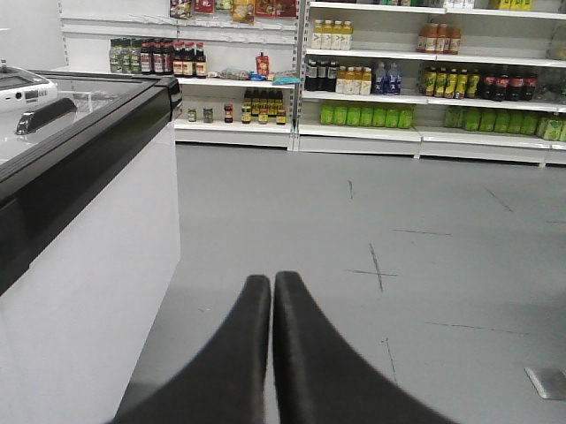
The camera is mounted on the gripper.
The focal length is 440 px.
**distance from camera to the point at column 244, row 179, in feet? Roughly is fine.**
9 feet.

**What margin of depth does the point at column 493, row 247 have over the point at column 73, row 152, in feet? Roughly is fine.**
5 feet.

**Depth-wise, which is further back, the point at column 238, row 365 or the point at column 214, row 242?**
The point at column 214, row 242.

**The point at column 248, row 221 vs the point at column 118, row 18, which is nearer the lens?**
The point at column 248, row 221.

